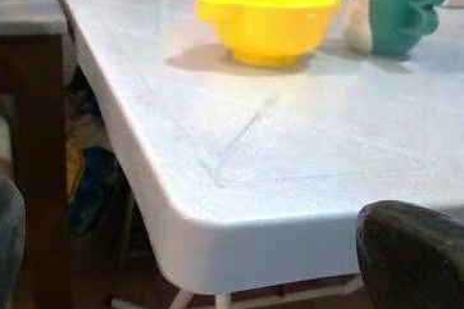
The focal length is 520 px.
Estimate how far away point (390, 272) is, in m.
0.089
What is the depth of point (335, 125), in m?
0.369
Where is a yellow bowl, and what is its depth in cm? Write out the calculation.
Position in the image: (271, 25)
Edges: (211, 23), (327, 28)
Apparent size = √((327 - 211)² + (28 - 23)²) = 116 px
Actual size ≈ 10.0 cm
Depth = focal length · actual size / apparent size = 520 · 10.0 / 116 = 44.8 cm
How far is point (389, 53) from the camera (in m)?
0.518
